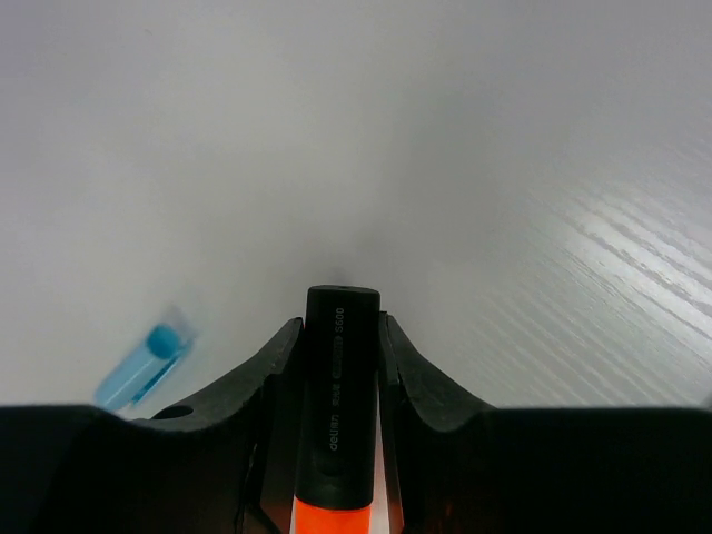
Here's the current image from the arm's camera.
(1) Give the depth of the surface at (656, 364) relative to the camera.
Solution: 5.8 in.
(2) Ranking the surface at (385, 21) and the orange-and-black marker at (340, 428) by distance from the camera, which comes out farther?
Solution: The surface at (385, 21).
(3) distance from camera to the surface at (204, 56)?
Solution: 7.2 in.
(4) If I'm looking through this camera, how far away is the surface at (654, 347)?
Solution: 5.8 in.
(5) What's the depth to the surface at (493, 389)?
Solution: 6.3 in.
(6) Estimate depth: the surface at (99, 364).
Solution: 7.8 in.
